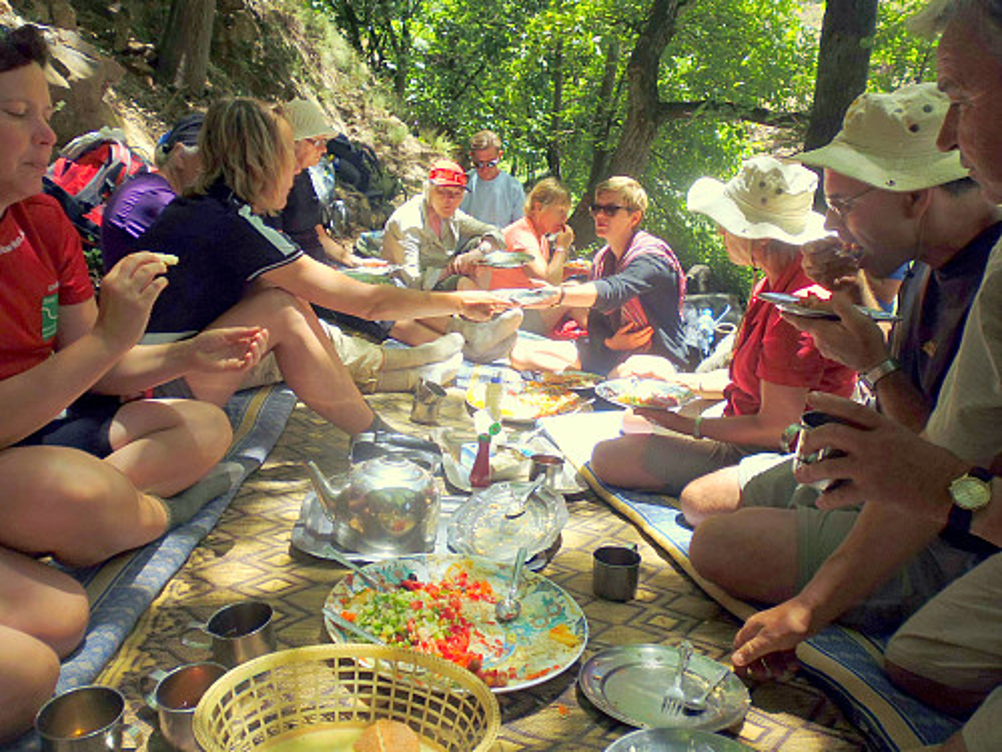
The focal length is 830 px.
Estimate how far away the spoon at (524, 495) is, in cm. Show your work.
Edges: (542, 474), (511, 519)
Actual size parallel to the image plane ≈ 20.1 cm
Size in pixels = √((542 - 511)² + (519 - 474)²) = 55 px
Distance = focal length · actual size / size in pixels = 830 · 20.1 / 55 = 303.3 cm
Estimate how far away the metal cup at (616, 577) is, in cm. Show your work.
Edges: (616, 545), (616, 602)
Actual size parallel to the image plane ≈ 19.8 cm
Size in pixels = 602 - 545 = 57 px
Distance = focal length · actual size / size in pixels = 830 · 19.8 / 57 = 288.3 cm
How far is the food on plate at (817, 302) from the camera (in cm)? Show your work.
Edges: (799, 303), (831, 308)
Actual size parallel to the image plane ≈ 10.5 cm
Size in pixels = √((831 - 799)² + (308 - 303)²) = 32 px
Distance = focal length · actual size / size in pixels = 830 · 10.5 / 32 = 272.3 cm
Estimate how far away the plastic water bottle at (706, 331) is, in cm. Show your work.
Edges: (706, 307), (707, 354)
Actual size parallel to the image plane ≈ 33.0 cm
Size in pixels = √((707 - 706)² + (354 - 307)²) = 47 px
Distance = focal length · actual size / size in pixels = 830 · 33.0 / 47 = 582.8 cm
